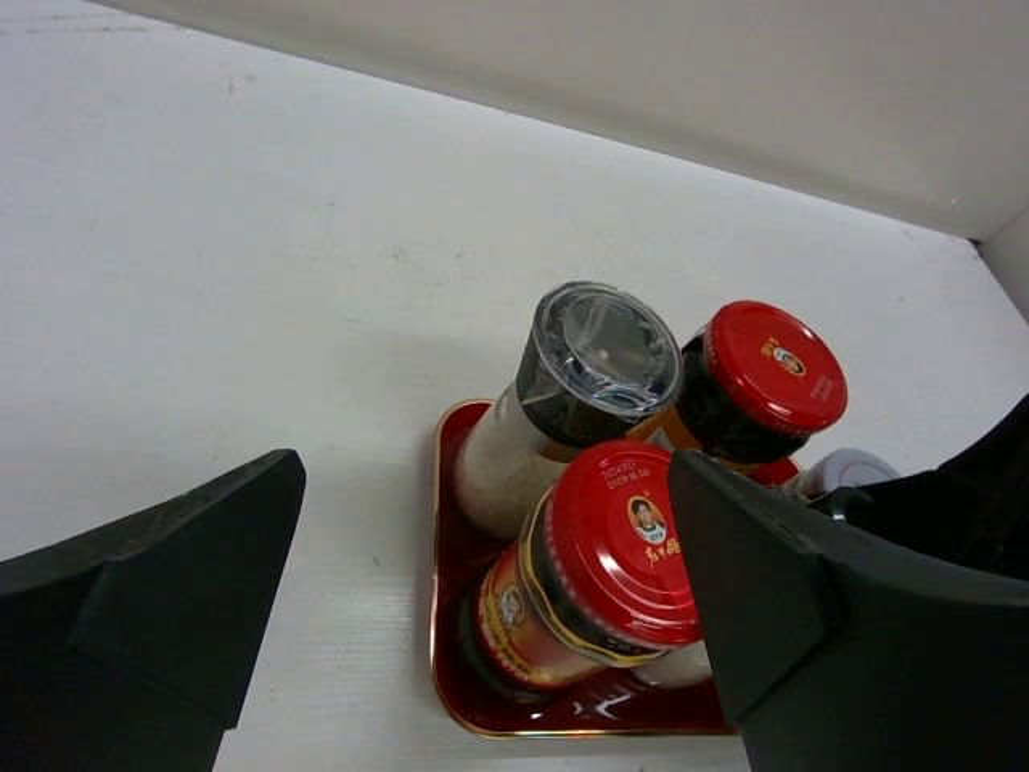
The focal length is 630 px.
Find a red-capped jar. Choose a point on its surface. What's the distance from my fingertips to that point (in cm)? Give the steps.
Where the fingertips would meet: at (482, 464), depth ≈ 14.9 cm
Red-capped jar: at (587, 595), depth ≈ 17.8 cm
Ahead = object depth - fingertip depth = 17.8 - 14.9 = 2.9 cm
Right of the fingertips ≈ 2.9 cm
Down from the fingertips ≈ 4.0 cm
Straight-line distance = √(ahead² + right² + down²) = √(2.9² + 2.9² + 4.0²) = 5.7 cm
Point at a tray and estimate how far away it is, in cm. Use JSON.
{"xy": [608, 703], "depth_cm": 28.4}
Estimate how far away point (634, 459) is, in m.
0.205
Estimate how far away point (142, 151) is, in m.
0.400
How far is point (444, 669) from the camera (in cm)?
26.8
